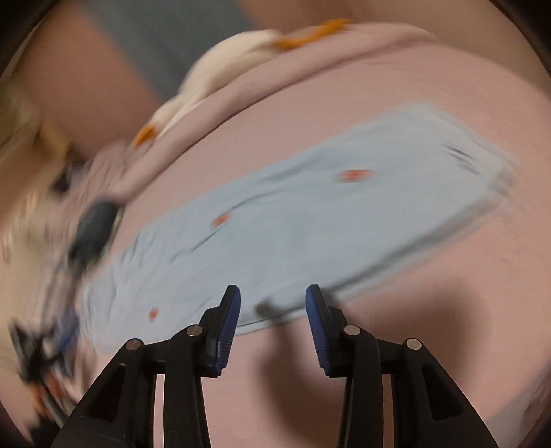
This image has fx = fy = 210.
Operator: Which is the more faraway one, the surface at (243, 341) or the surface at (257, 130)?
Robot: the surface at (257, 130)
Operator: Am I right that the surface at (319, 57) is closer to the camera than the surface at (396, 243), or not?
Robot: no
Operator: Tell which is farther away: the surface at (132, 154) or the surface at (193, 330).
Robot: the surface at (132, 154)
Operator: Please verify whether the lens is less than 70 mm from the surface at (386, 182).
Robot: no
